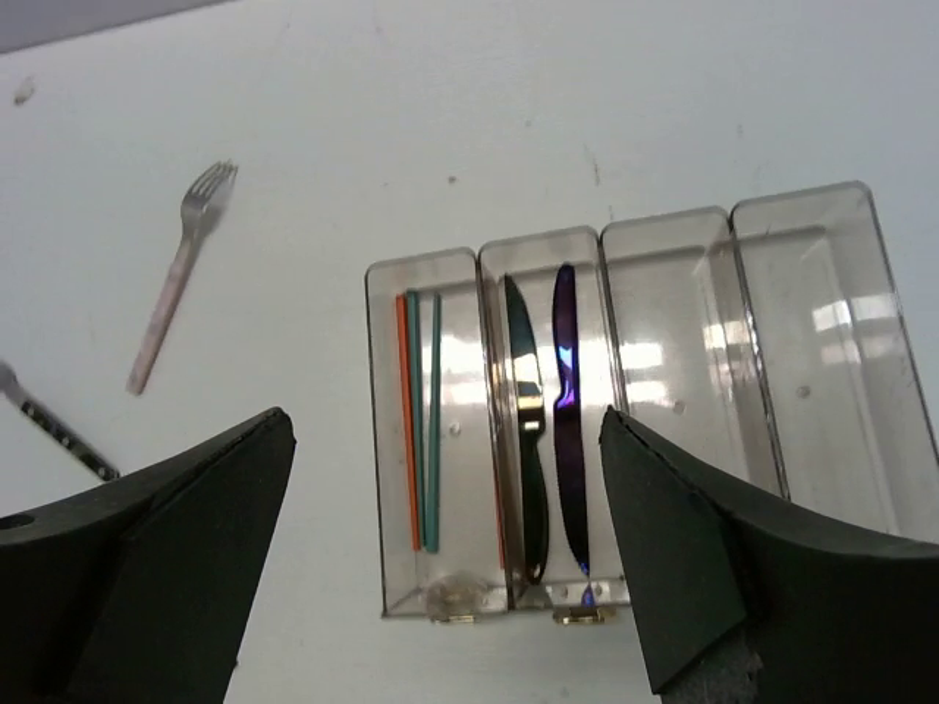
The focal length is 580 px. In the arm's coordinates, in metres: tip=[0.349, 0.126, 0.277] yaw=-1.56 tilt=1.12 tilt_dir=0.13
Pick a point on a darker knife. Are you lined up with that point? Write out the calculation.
Darker knife: at (528, 442)
Going straight down, the gripper lands at: (551, 464)
Error right in the picture ≈ -0.015 m
Error up in the picture ≈ 0.016 m
Picture right, in the arm's axes = (cos(yaw), sin(yaw)) = (cos(-1.56), sin(-1.56)) = (0.011, -1.000)
Picture up, in the arm's axes = (-sin(yaw), cos(yaw)) = (1.000, 0.011)
Move = error right * picture right + error up * picture up = -0.015 * (0.011, -1.000) + 0.016 * (1.000, 0.011) = (0.016, 0.015) m
Goal = tip + move = (0.349, 0.126) + (0.016, 0.015) = (0.365, 0.141) m
Distance to move = sqrt(0.016^2 + 0.015^2) = 0.022 m
Lined up (within 0.02 m)? 0.022 >= 0.02, so no
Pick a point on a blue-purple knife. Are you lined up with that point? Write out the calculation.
Blue-purple knife: at (568, 398)
Going straight down, the gripper lands at: (551, 464)
Error right in the picture ≈ 0.015 m
Error up in the picture ≈ 0.047 m
Picture right, in the arm's axes = (cos(yaw), sin(yaw)) = (cos(-1.56), sin(-1.56)) = (0.011, -1.000)
Picture up, in the arm's axes = (-sin(yaw), cos(yaw)) = (1.000, 0.011)
Move = error right * picture right + error up * picture up = 0.015 * (0.011, -1.000) + 0.047 * (1.000, 0.011) = (0.047, -0.014) m
Goal = tip + move = (0.349, 0.126) + (0.047, -0.014) = (0.396, 0.112) m
Distance to move = sqrt(0.047^2 + (-0.014)^2) = 0.049 m
Lined up (within 0.02 m)? 0.049 >= 0.02, so no
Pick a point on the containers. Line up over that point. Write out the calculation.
Containers: at (822, 206)
Going straight down, the gripper lands at: (551, 464)
Error right in the picture ≈ 0.181 m
Error up in the picture ≈ 0.159 m
Picture right, in the arm's axes = (cos(yaw), sin(yaw)) = (cos(-1.56), sin(-1.56)) = (0.011, -1.000)
Picture up, in the arm's axes = (-sin(yaw), cos(yaw)) = (1.000, 0.011)
Move = error right * picture right + error up * picture up = 0.181 * (0.011, -1.000) + 0.159 * (1.000, 0.011) = (0.161, -0.179) m
Goal = tip + move = (0.349, 0.126) + (0.161, -0.179) = (0.510, -0.053) m
Distance to move = sqrt(0.161^2 + (-0.179)^2) = 0.241 m
Lined up before moving (within 0.02 m)? 0.241 >= 0.02, so no
